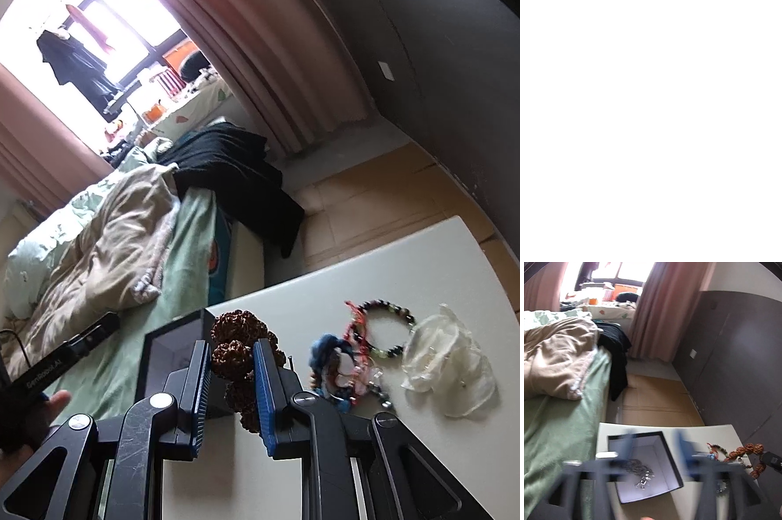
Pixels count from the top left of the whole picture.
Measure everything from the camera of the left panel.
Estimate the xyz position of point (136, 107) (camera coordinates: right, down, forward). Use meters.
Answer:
(-0.819, -1.085, 1.540)

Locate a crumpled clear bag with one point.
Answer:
[450, 364]

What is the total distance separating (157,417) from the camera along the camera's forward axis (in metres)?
0.063

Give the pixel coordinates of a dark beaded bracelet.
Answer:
[389,329]

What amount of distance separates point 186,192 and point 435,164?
39.23 inches

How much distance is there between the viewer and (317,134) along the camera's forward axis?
146.6cm

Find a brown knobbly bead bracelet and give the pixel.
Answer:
[238,325]

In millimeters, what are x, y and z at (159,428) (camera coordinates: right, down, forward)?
(-27, 47, 62)

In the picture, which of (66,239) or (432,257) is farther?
(66,239)

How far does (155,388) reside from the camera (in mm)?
295

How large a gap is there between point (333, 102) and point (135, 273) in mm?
1395

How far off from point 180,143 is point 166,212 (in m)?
0.653

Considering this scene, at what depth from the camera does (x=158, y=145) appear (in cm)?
136.6

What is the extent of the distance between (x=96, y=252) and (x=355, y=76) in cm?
150.8

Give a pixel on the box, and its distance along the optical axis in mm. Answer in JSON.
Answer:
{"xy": [172, 329], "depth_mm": 329}

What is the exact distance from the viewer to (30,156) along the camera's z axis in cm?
139.4

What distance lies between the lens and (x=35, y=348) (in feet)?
2.162

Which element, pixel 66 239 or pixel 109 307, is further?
pixel 66 239

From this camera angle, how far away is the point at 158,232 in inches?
25.07

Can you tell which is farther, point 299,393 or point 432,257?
point 432,257

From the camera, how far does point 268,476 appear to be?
192 mm
